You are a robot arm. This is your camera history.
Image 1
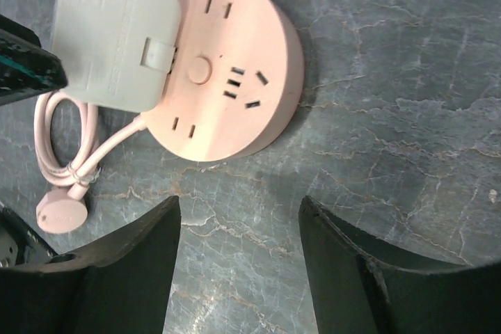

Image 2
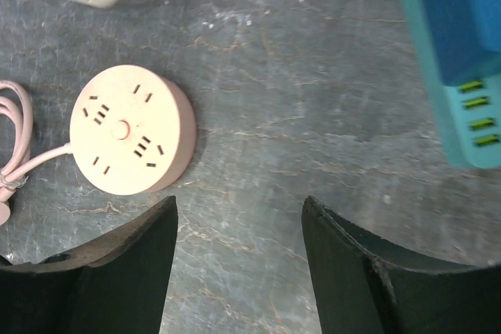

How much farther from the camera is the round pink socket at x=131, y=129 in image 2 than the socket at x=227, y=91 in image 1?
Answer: 70 millimetres
